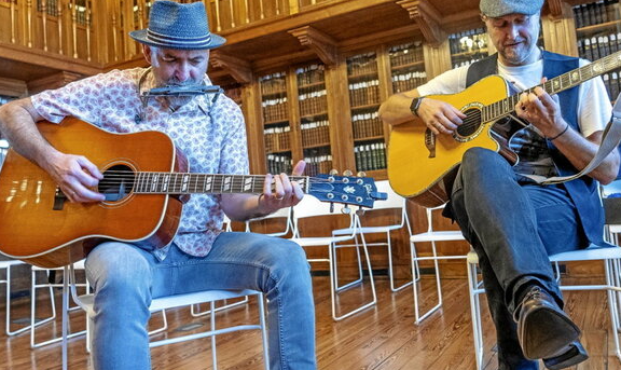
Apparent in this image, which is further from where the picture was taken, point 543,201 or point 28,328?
point 28,328

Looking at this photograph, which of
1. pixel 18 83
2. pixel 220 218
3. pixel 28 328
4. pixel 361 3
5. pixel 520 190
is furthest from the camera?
pixel 18 83

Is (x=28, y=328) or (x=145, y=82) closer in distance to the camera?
(x=145, y=82)

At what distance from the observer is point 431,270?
15.0 feet

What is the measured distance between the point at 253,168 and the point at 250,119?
1.83 feet

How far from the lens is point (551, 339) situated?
1000mm

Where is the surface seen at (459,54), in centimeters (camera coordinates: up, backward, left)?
(125, -480, -143)

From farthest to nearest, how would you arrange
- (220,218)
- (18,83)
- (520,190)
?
(18,83) → (220,218) → (520,190)

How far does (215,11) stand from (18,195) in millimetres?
4478

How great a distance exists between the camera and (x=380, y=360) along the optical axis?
199 cm

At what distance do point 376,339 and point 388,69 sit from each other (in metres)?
3.33

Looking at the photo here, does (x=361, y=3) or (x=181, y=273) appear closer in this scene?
(x=181, y=273)

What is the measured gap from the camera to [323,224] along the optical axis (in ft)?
16.9

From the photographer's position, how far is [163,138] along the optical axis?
1.33 metres

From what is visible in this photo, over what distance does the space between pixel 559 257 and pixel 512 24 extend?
28.8 inches

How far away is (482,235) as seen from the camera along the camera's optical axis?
3.92ft

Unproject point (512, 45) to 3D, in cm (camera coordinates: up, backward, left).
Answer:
(45, -161, -65)

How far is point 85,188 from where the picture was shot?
4.09 ft

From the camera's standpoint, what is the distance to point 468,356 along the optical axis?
6.41ft

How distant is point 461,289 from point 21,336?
9.81ft

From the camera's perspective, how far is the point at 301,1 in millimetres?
4924

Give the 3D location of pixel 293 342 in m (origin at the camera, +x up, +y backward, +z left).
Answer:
(-0.38, -1.20, 0.04)

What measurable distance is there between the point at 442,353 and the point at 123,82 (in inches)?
62.3
